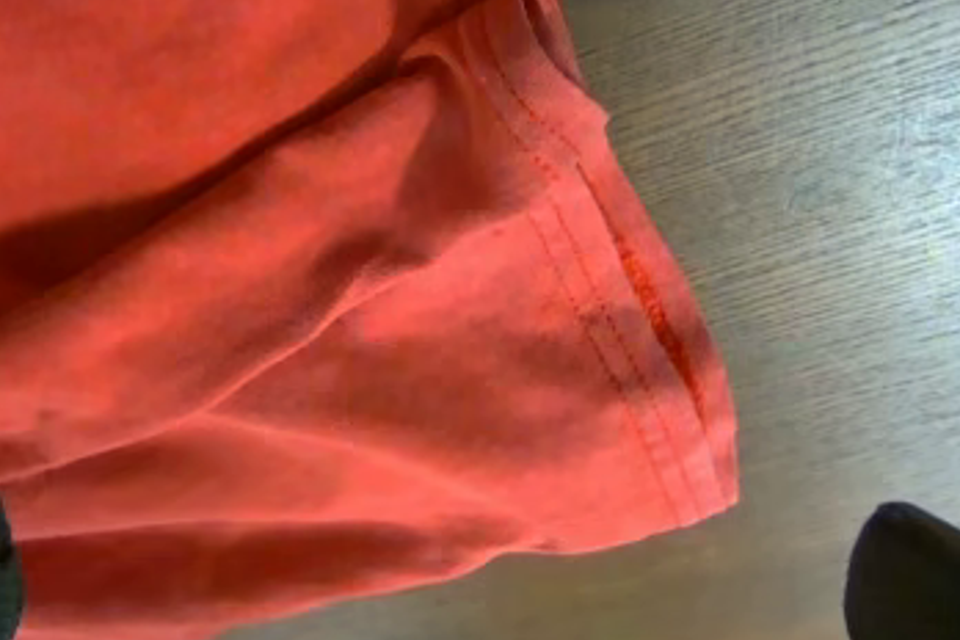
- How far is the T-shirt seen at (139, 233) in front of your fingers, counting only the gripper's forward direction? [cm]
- Approximately 11.9 centimetres
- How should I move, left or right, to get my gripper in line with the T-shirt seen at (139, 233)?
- Left
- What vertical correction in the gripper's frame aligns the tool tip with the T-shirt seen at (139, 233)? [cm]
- Down by 2.0 centimetres
